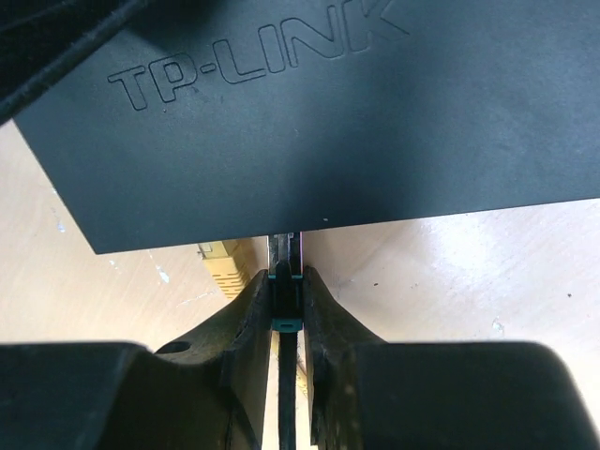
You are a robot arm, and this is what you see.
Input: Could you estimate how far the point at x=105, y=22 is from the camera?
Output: Depth: 0.07 m.
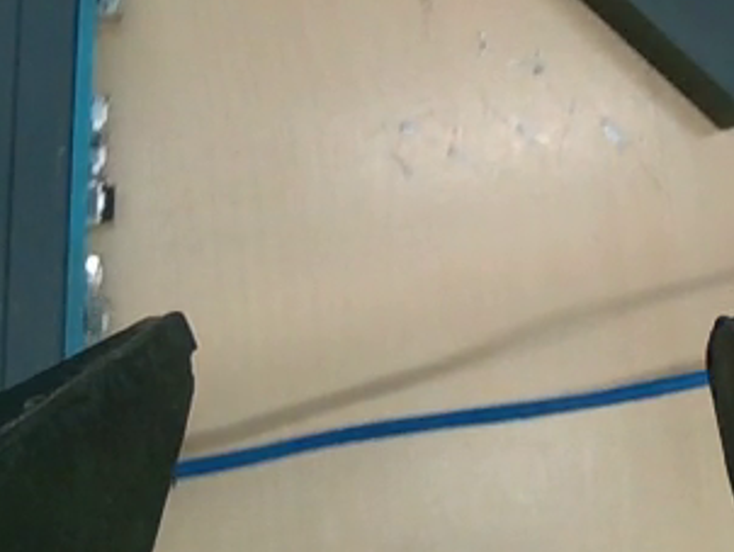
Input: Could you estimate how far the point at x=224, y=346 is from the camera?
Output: Depth: 0.34 m.
